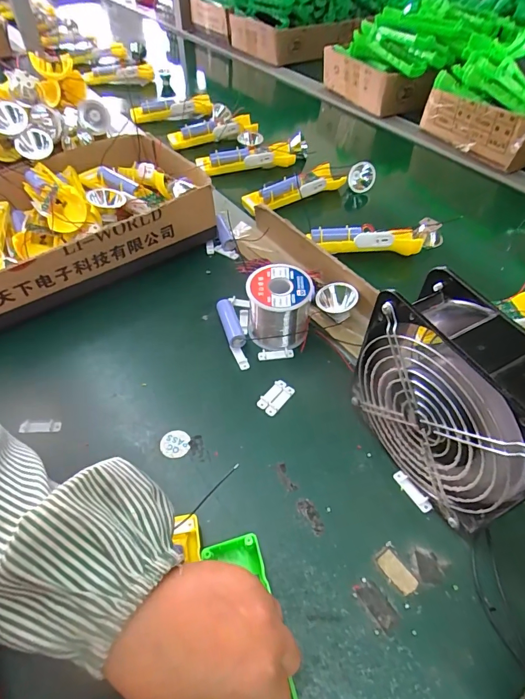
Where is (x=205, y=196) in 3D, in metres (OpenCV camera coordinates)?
(-0.069, -0.186, 0.505)

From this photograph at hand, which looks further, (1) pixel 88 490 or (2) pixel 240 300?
(2) pixel 240 300

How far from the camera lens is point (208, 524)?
33.1 centimetres

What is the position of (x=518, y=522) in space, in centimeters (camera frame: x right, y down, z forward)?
(20.3, 13.7, 32.9)

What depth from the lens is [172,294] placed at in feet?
1.642

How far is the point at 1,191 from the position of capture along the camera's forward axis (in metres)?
0.547

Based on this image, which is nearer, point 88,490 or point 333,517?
point 88,490

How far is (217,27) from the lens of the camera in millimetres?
1136

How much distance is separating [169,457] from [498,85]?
751 mm

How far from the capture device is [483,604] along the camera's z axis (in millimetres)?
294

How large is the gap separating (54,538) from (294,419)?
233 millimetres

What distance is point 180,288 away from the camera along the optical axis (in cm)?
50.5

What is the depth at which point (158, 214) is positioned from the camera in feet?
1.566

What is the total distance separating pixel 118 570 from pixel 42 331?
13.28 inches

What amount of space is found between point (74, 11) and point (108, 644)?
208.2 centimetres

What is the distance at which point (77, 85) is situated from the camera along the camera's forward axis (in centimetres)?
59.9

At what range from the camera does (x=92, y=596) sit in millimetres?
197

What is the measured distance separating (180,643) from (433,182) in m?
0.864

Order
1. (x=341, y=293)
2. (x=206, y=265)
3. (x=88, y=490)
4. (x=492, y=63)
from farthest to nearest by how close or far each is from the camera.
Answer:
1. (x=492, y=63)
2. (x=206, y=265)
3. (x=341, y=293)
4. (x=88, y=490)

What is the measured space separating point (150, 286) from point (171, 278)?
0.028 meters

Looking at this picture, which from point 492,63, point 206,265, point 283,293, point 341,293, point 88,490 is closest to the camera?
point 88,490

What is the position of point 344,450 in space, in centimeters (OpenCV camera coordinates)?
(7.4, 9.1, 37.2)

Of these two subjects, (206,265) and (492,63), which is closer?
(206,265)
